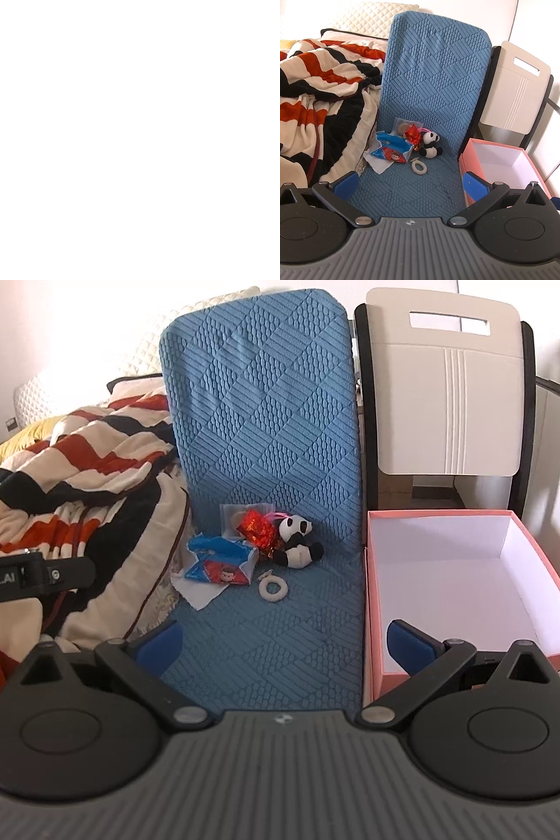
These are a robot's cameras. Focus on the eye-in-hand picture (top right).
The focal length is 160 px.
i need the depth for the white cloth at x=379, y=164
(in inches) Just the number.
21.6
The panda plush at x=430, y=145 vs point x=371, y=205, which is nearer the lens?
point x=371, y=205
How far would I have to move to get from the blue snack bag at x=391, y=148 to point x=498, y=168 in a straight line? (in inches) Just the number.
19.5
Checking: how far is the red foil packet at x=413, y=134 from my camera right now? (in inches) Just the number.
23.9
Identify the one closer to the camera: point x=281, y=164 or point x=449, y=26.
point x=281, y=164
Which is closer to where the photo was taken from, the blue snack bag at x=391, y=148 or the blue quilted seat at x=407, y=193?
blue quilted seat
